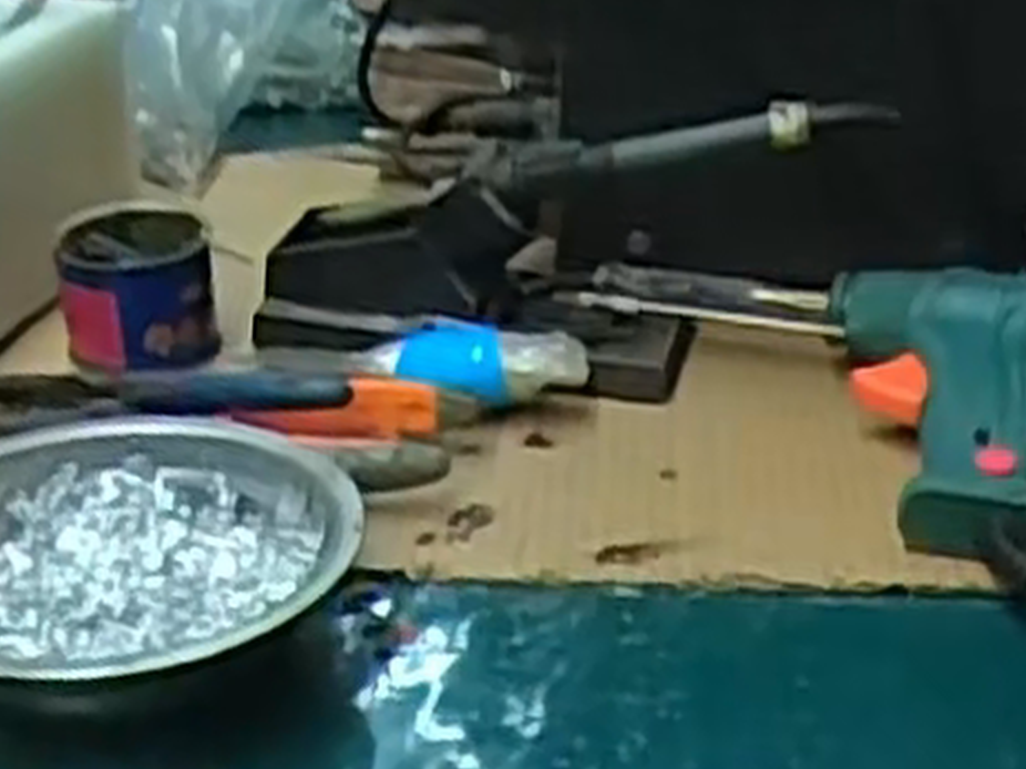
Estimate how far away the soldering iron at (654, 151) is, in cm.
59.6
